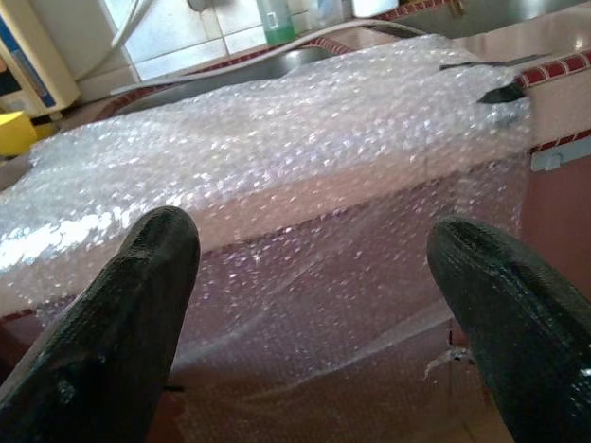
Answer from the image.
Prompt: How far is point <119, 49> from where the picture was taken in cm?
Response: 75.9 centimetres.

Prompt: Does point <7, 95> lie farther from the camera than point <510, 255>? Reply YES or NO.
Response: YES.

Prompt: Checking: how far is point <400, 410> from my camera right now in cm?
Response: 68.6 centimetres.

Prompt: Point <362, 377> is how far from the camera in cm?
Response: 59.3 centimetres.

Prompt: What's the range from the camera to point <353, 76> in cm?
Response: 37.1 centimetres.

Prompt: Please compute the straight-line distance between point <119, 49> and point <353, 76>. (Unit: cm)
Response: 60.0 centimetres.

